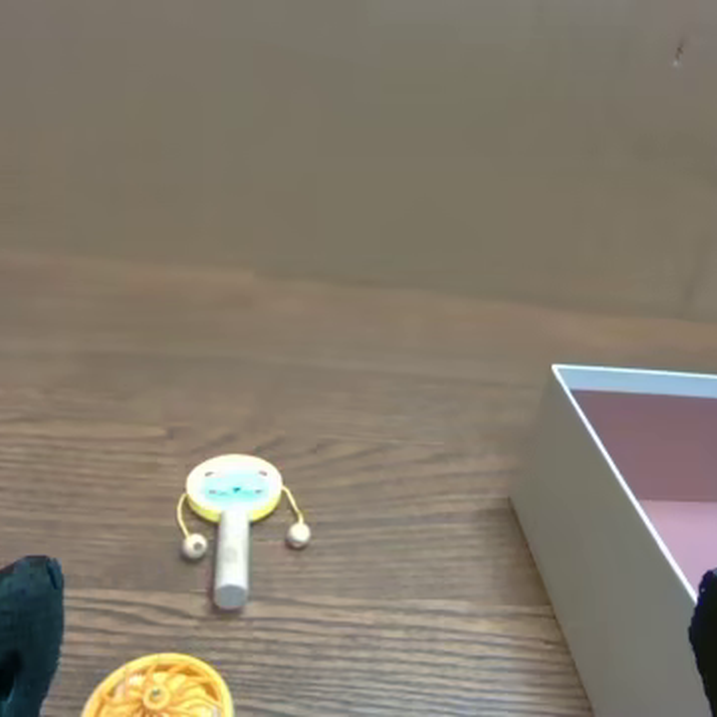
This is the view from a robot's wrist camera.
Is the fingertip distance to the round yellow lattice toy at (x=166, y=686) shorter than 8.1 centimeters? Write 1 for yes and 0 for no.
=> 0
